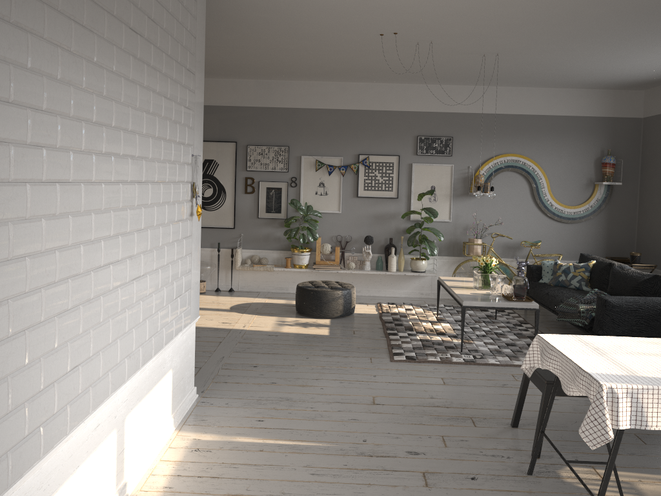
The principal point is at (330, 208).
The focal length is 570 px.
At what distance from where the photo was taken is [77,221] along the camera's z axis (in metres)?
2.18

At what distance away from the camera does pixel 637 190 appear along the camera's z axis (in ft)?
26.2

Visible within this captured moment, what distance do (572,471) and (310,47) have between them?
4.62 m

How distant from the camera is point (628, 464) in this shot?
3332 millimetres

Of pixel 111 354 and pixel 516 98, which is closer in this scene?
pixel 111 354

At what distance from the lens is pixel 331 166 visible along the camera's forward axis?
26.3ft

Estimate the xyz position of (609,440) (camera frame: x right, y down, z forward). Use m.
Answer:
(1.13, 0.94, 2.33)

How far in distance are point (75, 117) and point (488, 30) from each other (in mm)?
4028

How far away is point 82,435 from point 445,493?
1805mm

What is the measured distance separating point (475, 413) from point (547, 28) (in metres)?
3.31

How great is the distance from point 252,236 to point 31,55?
20.9 ft

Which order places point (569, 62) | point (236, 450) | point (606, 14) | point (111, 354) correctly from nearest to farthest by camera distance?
1. point (111, 354)
2. point (236, 450)
3. point (606, 14)
4. point (569, 62)

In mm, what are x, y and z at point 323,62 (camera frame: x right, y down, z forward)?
(-88, -1728, 6762)

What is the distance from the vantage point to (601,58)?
6.08 metres

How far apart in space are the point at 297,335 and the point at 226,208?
2805mm

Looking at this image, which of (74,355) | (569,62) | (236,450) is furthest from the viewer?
(569,62)

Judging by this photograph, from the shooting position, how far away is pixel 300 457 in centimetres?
329

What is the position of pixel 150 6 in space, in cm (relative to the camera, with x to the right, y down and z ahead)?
(-92, -103, 290)

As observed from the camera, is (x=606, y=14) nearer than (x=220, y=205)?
Yes

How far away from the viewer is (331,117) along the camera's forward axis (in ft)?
26.4

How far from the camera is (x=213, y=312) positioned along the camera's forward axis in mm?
6773

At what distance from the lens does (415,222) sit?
807 centimetres

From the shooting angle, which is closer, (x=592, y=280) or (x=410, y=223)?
(x=592, y=280)
